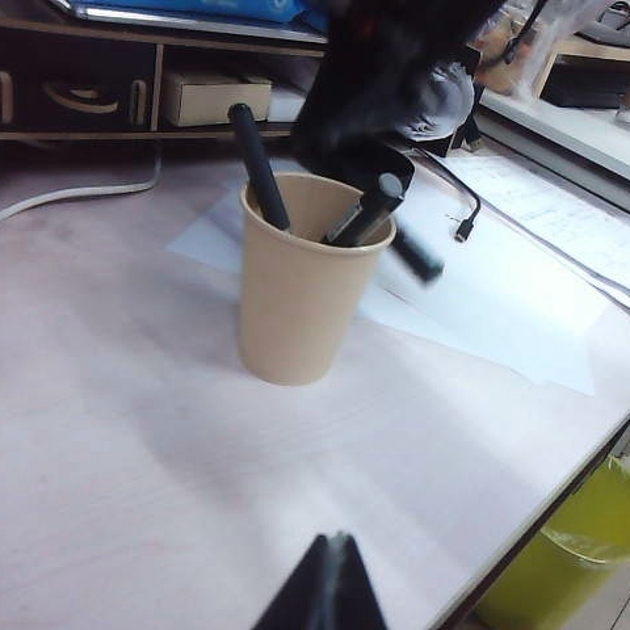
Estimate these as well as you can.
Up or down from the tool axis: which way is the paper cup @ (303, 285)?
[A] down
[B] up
[A] down
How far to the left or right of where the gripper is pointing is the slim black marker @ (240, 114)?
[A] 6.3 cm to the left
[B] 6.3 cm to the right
[A] 6.3 cm to the left
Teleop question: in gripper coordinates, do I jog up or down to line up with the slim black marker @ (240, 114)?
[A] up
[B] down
[A] up
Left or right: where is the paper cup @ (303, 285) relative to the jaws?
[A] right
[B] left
[B] left
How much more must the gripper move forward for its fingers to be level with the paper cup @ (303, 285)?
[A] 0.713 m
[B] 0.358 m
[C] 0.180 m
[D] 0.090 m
[C] 0.180 m
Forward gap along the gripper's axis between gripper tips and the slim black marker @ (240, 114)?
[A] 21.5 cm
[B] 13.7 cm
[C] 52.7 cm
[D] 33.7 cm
[A] 21.5 cm
